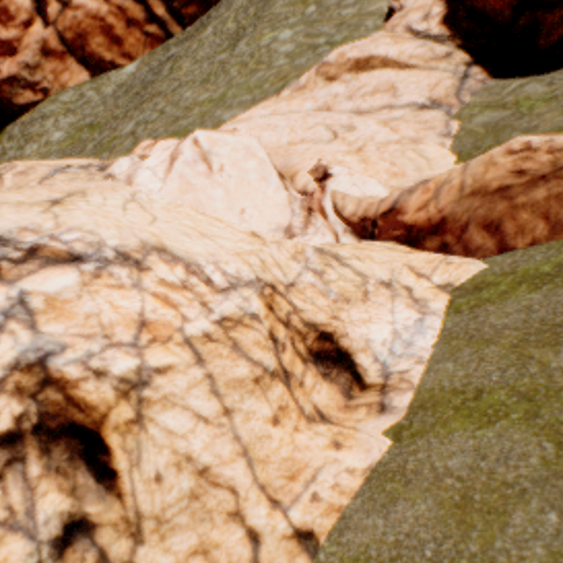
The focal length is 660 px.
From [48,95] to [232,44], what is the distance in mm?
17739

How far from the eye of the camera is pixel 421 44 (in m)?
22.5

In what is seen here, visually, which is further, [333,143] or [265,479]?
[333,143]

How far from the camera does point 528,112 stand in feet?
60.1

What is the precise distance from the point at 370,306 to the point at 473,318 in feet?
5.58

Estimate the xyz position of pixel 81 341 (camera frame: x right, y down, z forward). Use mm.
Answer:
(-2565, 762, 8165)

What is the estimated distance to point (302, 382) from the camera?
1012 centimetres

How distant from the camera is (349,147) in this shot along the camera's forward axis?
62.8 feet

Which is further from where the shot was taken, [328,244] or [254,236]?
[328,244]

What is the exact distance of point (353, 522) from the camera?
8864mm

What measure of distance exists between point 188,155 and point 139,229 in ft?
20.8

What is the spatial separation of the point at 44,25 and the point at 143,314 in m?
42.5

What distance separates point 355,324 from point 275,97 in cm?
1403

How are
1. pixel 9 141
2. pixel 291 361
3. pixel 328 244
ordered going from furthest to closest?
pixel 9 141 → pixel 328 244 → pixel 291 361

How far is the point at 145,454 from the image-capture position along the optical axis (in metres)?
8.11

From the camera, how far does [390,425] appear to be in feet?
33.3

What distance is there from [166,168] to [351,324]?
21.8 feet

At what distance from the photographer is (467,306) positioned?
39.0ft

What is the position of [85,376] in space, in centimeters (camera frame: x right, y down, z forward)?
(-247, 119, 804)

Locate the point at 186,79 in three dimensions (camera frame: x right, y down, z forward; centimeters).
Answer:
(-497, -1033, 3350)

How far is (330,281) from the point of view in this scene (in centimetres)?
1164

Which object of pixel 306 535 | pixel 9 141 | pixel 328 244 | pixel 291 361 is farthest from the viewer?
pixel 9 141

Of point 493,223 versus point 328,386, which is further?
point 493,223
